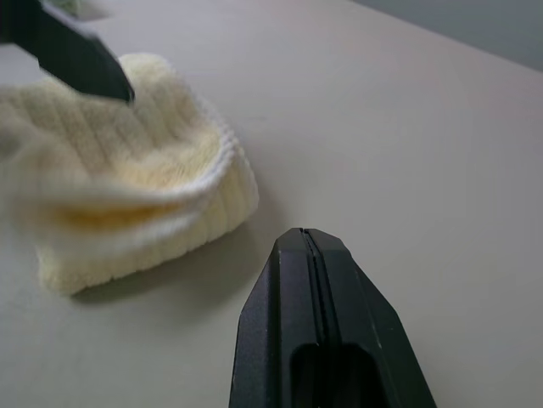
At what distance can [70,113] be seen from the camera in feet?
0.62

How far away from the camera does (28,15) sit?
152mm

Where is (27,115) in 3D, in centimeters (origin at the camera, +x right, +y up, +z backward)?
(-13.0, 4.8, -18.0)

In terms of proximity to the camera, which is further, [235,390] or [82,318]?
[82,318]

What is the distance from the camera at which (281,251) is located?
0.07m

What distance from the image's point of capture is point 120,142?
19.5 cm

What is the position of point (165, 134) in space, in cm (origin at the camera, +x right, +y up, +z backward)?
(-6.3, 4.3, -20.8)

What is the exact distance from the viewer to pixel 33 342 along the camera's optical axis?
15.5 centimetres

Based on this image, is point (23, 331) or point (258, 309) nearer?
point (258, 309)

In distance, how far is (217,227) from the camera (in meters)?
0.18

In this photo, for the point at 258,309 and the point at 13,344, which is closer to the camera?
the point at 258,309

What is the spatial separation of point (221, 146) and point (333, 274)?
0.14m

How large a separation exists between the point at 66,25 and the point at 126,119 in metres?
0.06

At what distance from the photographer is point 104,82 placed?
15.9 cm

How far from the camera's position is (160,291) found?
0.568ft

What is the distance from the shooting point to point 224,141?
0.19 metres

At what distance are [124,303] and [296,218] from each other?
4.35 inches

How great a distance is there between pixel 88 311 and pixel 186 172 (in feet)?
0.28

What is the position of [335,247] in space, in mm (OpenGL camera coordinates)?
(16, -10, -76)
